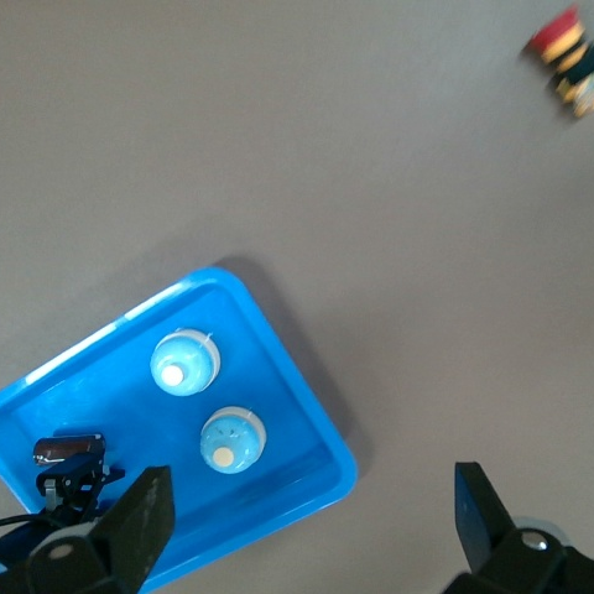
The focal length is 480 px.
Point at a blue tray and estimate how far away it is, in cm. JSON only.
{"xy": [97, 389], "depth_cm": 48.8}
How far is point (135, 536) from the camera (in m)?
0.122
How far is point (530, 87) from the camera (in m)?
0.412
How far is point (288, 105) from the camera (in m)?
0.426
